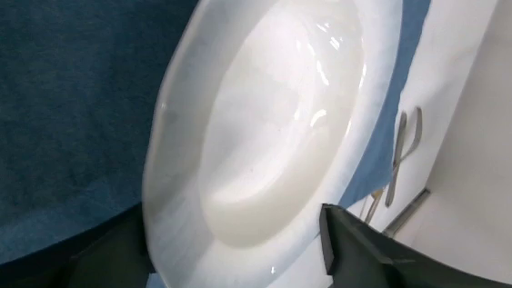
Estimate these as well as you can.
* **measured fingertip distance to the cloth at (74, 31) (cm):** 8.9
